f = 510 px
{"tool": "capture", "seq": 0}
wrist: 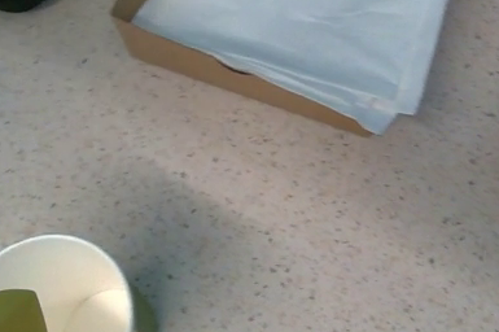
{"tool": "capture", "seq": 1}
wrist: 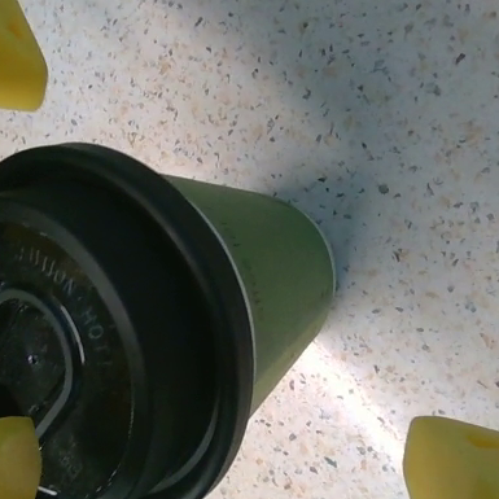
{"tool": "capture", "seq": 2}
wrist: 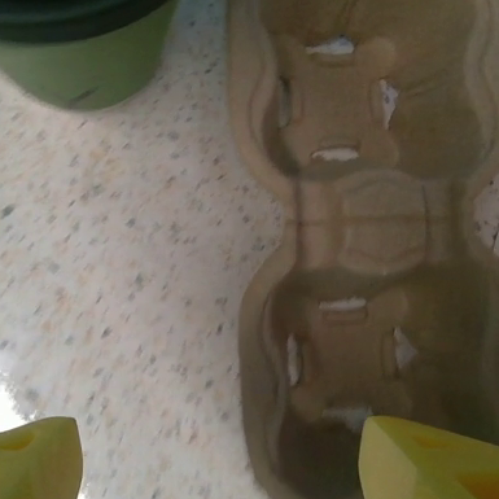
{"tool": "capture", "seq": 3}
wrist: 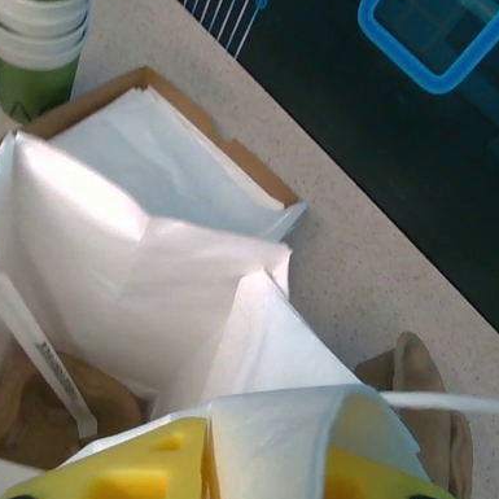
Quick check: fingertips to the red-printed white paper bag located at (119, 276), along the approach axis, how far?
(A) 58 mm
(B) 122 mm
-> (B) 122 mm
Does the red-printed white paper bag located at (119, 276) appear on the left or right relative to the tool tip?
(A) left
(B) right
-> (A) left
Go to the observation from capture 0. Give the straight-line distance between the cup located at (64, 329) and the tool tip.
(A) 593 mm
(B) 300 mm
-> (B) 300 mm
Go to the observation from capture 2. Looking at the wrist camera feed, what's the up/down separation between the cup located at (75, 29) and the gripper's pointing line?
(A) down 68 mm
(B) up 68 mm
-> (B) up 68 mm
